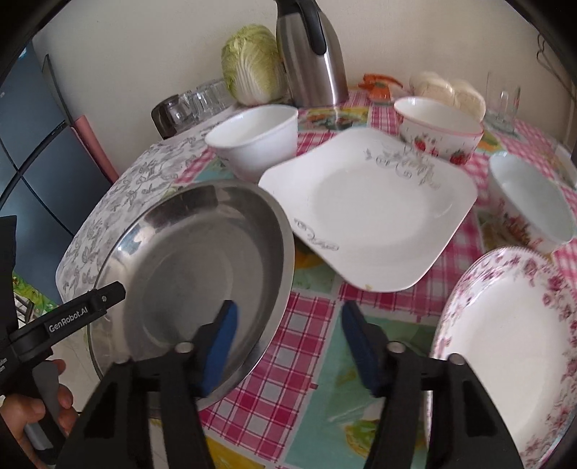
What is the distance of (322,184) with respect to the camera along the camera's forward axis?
0.217 m

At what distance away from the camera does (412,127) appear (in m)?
0.174

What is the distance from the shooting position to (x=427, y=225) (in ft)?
0.515

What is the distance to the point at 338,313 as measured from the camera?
0.480 ft

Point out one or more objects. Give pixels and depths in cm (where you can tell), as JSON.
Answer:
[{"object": "floral plate", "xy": [512, 346]}, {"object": "square plate", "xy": [368, 213], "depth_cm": 18.5}, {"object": "steel basin", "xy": [191, 274], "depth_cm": 19.8}]

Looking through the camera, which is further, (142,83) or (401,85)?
(142,83)

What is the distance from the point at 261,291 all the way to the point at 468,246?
183 mm

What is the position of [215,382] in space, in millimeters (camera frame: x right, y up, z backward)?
(-28, -52, -71)

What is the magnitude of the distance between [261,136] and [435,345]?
8.79 inches

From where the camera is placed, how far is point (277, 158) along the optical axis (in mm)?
235

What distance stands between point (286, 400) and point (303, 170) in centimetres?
20.5

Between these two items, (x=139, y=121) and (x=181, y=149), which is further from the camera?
(x=139, y=121)

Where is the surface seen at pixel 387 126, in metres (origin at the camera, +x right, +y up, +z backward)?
(0.153, 0.186, -0.276)

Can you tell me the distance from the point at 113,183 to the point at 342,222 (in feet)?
5.139

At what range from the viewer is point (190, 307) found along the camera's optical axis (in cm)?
17.6

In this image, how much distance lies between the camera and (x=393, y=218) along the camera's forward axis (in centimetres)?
17.5

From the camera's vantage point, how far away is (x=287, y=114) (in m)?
0.236

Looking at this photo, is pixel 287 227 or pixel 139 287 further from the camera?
pixel 139 287
